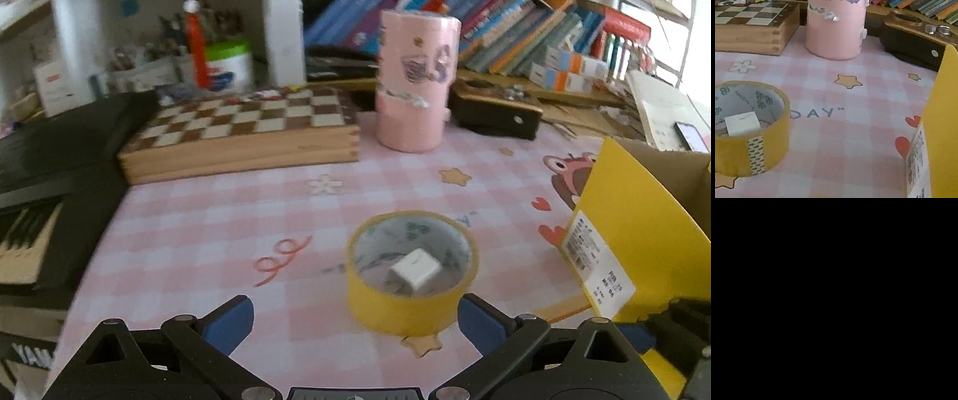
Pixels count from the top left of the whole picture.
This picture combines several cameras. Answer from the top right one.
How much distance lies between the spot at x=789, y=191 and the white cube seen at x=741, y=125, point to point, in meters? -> They're about 0.070 meters apart.
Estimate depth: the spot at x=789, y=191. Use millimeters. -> About 201 millimeters from the camera.
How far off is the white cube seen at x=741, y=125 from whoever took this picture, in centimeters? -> Somewhere near 21.7 centimeters.
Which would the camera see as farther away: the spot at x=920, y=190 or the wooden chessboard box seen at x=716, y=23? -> The wooden chessboard box seen at x=716, y=23 is the more distant one.
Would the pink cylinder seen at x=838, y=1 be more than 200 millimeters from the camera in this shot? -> yep
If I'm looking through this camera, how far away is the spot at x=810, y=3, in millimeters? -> Estimated at 369 millimeters.
